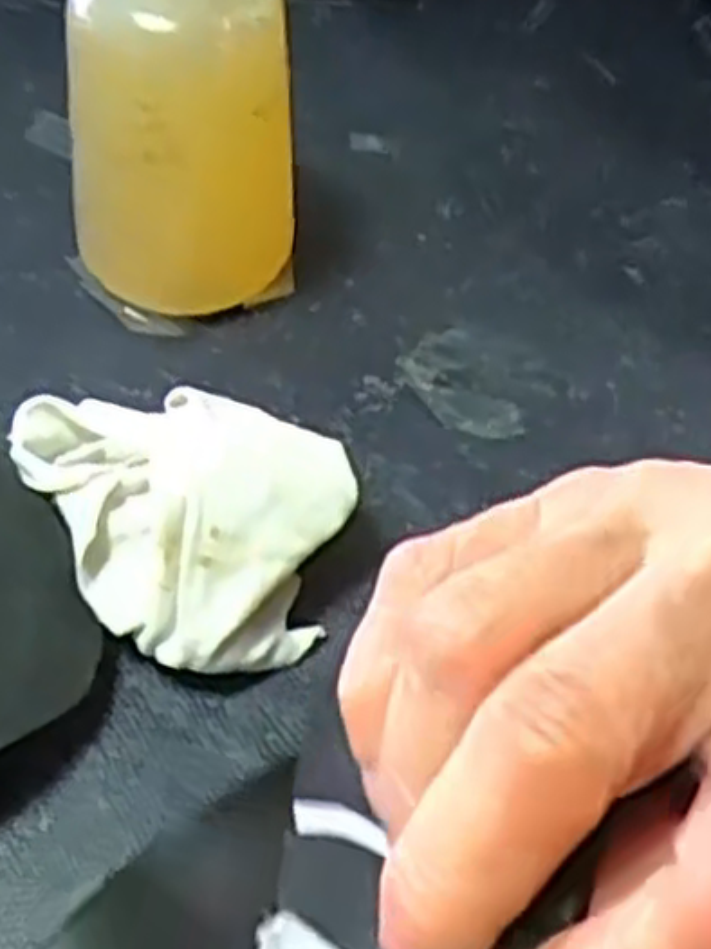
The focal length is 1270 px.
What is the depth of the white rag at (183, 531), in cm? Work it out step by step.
Endpoints: (21, 480), (358, 480)
True size ~ 8.3 cm
Apparent size = 358 - 21 = 337 px
Depth = focal length * true size / apparent size = 1270 * 8.3 / 337 = 31.3 cm
